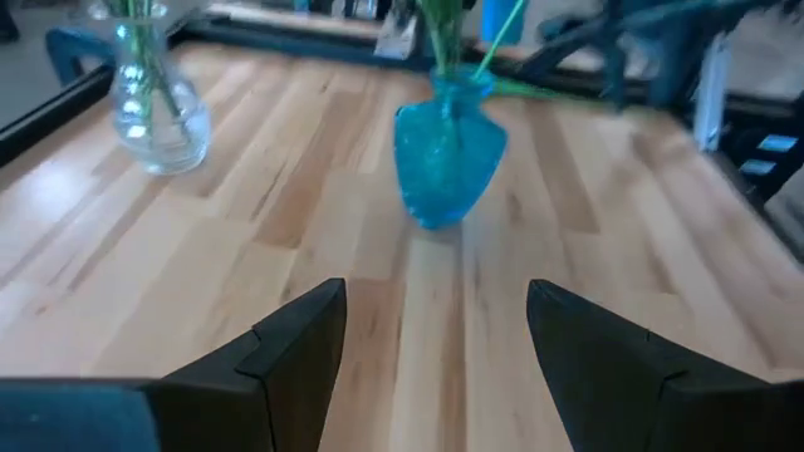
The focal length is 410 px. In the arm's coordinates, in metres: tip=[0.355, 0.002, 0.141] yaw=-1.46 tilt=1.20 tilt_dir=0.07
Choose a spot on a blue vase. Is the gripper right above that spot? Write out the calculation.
Blue vase: at (450, 142)
Spot straight below the gripper: below the image
Error right in the image: about 0.029 m
Error up in the image: about 0.196 m
Image right, in the arm's axes = (cos(yaw), sin(yaw)) = (cos(-1.46), sin(-1.46)) = (0.111, -0.994)
Image up, in the arm's axes = (-sin(yaw), cos(yaw)) = (0.994, 0.111)
Move = error right * image right + error up * image up = 0.029 * (0.111, -0.994) + 0.196 * (0.994, 0.111) = (0.198, -0.007) m
Goal = tip + move = (0.355, 0.002) + (0.198, -0.007) = (0.553, -0.005) m
Length of the move = sqrt(0.198^2 + (-0.007)^2) = 0.198 m
Lined up (within 0.02 m)? 0.198 >= 0.02, so no
